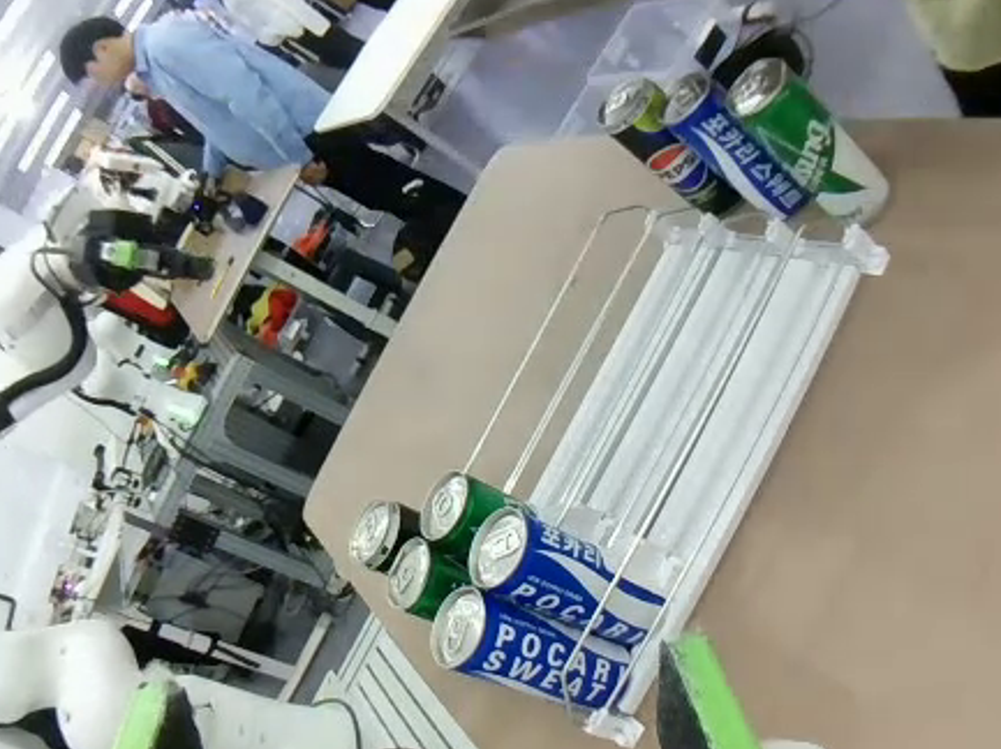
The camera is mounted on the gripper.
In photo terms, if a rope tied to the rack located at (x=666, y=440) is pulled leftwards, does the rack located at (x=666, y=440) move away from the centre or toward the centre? toward the centre
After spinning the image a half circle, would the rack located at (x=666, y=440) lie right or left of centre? left
